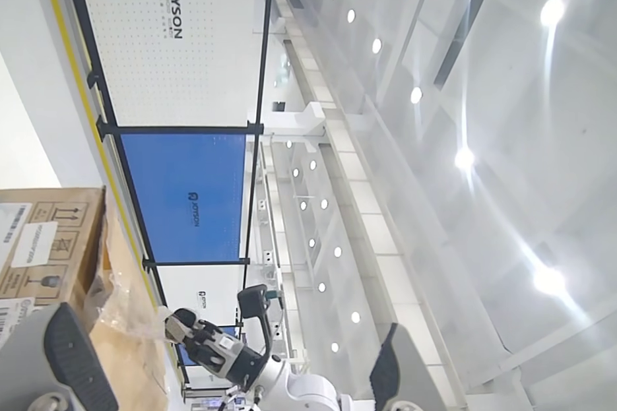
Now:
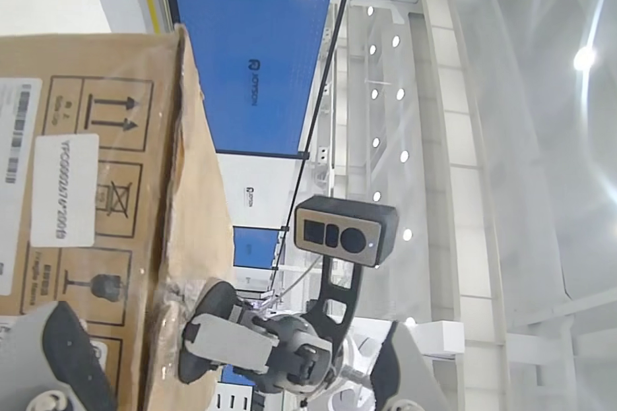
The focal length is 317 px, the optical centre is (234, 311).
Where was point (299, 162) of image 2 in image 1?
[242, 267]
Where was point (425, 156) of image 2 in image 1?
[354, 249]
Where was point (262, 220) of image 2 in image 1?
[217, 318]
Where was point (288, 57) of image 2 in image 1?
[221, 189]
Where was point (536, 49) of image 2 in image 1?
[425, 156]
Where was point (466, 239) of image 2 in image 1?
[405, 314]
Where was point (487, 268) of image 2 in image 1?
[430, 338]
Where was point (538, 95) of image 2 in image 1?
[434, 191]
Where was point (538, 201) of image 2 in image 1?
[456, 274]
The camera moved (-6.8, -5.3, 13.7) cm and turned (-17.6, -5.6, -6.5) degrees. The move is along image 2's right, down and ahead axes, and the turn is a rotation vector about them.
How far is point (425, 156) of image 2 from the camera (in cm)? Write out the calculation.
In image 1: (354, 249)
Lens distortion: small
Corrected for the turn = (354, 249) rotated by (17.6, 5.6, 6.5) degrees = (421, 151)
Shift in y = 151 - 156 = -5 px, too small to triangulate
Depth: about 512.3 cm
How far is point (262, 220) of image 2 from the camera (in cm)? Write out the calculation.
In image 1: (217, 318)
Lens distortion: small
Corrected for the turn = (217, 318) rotated by (17.6, 5.6, 6.5) degrees = (253, 218)
Shift in x = 253 - 262 = -9 px, too small to triangulate
Depth: about 378.2 cm
